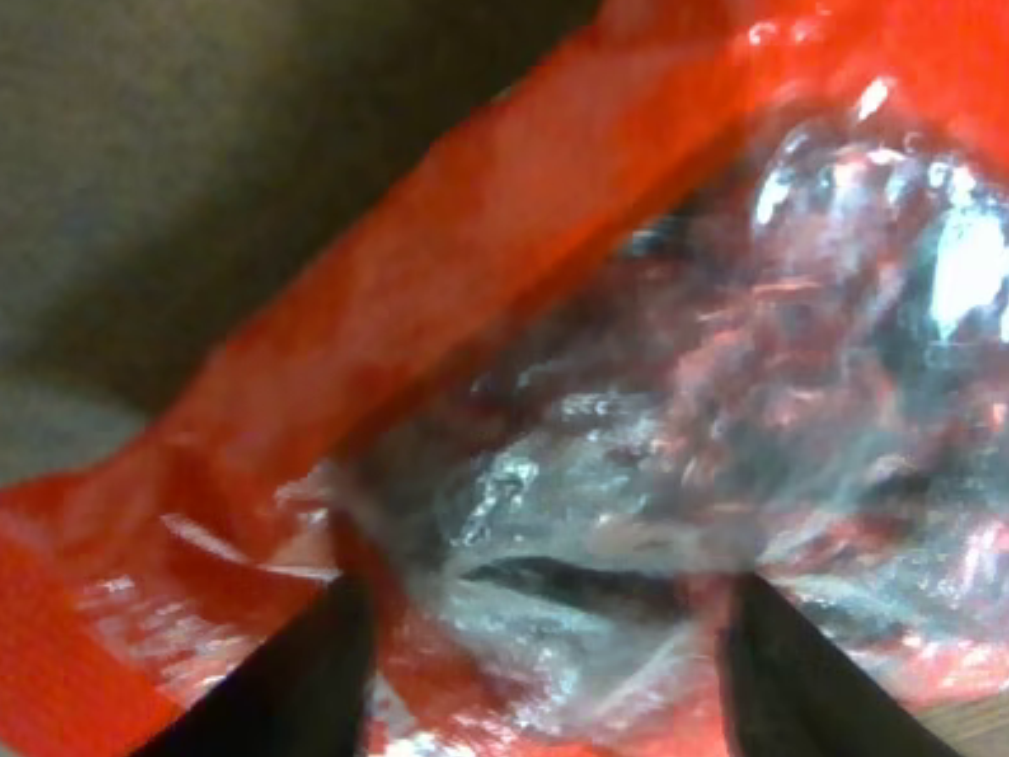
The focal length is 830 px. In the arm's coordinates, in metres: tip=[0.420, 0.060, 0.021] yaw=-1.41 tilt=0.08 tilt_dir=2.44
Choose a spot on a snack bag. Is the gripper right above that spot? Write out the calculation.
Snack bag: pixel (801, 308)
Going straight down, the gripper lands at: (545, 590)
Offset right in the picture ~ 0.027 m
Offset up in the picture ~ 0.034 m
Picture right, in the arm's axes = (cos(yaw), sin(yaw)) = (cos(-1.41), sin(-1.41)) = (0.160, -0.987)
Picture up, in the arm's axes = (-sin(yaw), cos(yaw)) = (0.987, 0.160)
Move = offset right * picture right + offset up * picture up = 0.027 * (0.160, -0.987) + 0.034 * (0.987, 0.160) = (0.038, -0.021) m
Goal = tip + move = (0.420, 0.060) + (0.038, -0.021) = (0.458, 0.039) m
Distance to move = sqrt(0.038**2 + (-0.021)**2) = 0.043 m
Lined up (within 0.02 m)? 0.043 >= 0.02, so no
